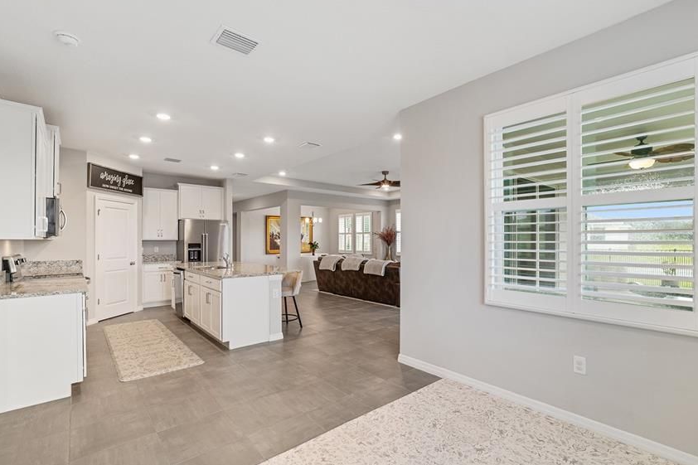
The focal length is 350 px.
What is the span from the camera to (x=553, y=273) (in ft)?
8.35

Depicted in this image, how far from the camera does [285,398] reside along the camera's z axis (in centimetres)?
294

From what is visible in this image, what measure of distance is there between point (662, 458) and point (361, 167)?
605 cm

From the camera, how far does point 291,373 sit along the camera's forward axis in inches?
137

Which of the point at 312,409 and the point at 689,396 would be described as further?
the point at 312,409

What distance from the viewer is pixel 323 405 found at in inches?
110

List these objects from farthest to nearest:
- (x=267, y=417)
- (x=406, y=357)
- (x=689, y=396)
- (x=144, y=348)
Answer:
(x=144, y=348) → (x=406, y=357) → (x=267, y=417) → (x=689, y=396)

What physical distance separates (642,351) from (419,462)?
1.53 m

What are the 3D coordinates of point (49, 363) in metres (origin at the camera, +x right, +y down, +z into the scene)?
(-2.48, 1.09, 3.05)

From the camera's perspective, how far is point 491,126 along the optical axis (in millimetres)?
2879

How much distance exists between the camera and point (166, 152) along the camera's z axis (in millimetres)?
5597

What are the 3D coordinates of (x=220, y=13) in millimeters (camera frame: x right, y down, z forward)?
(-774, -1326, 2188)

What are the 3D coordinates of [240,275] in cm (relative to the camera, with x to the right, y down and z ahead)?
(-131, 53, 437)

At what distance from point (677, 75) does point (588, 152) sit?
1.96 ft

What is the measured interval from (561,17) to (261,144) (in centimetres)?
391

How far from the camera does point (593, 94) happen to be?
7.52 feet

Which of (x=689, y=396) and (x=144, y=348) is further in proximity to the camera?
(x=144, y=348)

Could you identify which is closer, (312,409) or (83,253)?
(312,409)

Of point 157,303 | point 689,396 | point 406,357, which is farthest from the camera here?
point 157,303

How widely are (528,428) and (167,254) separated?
7.23m

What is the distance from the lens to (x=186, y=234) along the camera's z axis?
729 cm

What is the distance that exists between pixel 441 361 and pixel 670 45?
2875 millimetres

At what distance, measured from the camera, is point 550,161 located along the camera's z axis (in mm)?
2524
